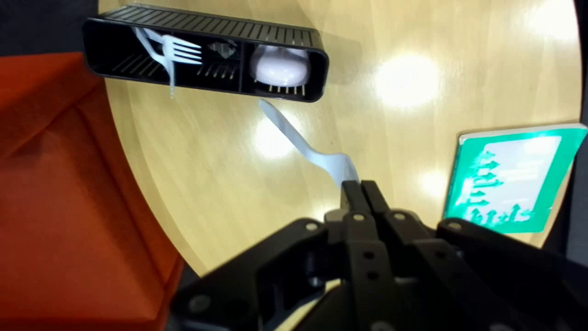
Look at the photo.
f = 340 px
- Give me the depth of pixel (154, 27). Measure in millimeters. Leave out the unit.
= 341
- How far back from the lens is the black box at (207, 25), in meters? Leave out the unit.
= 0.379
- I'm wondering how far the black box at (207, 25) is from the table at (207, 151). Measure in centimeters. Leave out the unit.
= 24.3
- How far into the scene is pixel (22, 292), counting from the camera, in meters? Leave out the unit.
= 0.987
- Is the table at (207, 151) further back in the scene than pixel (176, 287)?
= no
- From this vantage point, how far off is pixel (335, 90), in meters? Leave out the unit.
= 0.507
